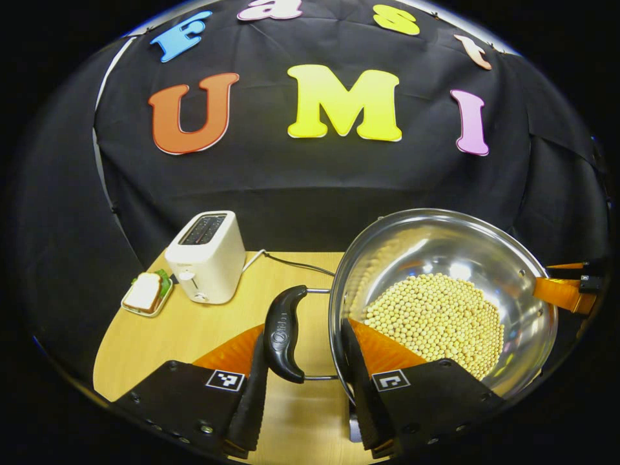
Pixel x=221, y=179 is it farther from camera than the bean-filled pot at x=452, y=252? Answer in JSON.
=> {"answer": true}
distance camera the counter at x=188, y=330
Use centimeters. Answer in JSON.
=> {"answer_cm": 33.0}
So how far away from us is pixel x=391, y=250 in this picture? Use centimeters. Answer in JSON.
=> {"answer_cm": 20.1}
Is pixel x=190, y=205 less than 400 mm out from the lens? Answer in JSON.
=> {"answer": false}
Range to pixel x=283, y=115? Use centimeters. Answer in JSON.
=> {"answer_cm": 49.7}
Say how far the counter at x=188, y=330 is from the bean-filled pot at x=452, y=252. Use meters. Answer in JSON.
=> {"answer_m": 0.491}
